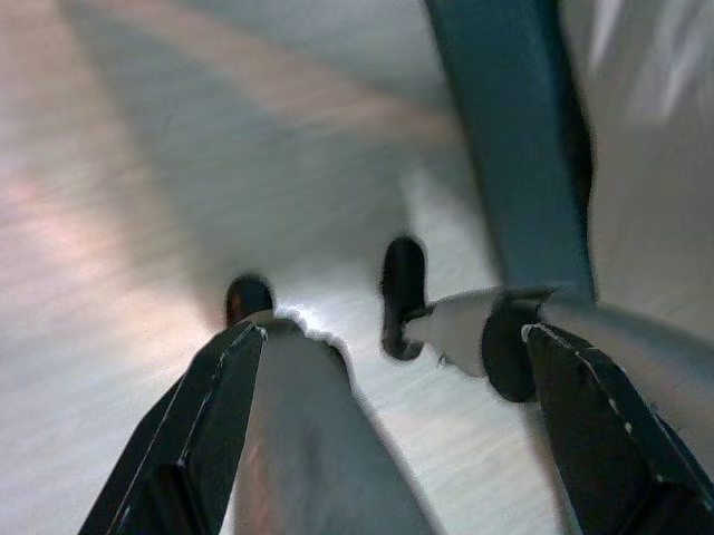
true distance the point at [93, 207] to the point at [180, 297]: 16 centimeters
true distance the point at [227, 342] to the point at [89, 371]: 60 centimeters
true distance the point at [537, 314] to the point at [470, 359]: 13 centimeters
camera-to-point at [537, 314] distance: 32 centimeters
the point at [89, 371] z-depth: 59 centimeters
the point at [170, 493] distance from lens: 7 centimeters
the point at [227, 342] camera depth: 9 centimeters
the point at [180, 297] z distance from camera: 61 centimeters
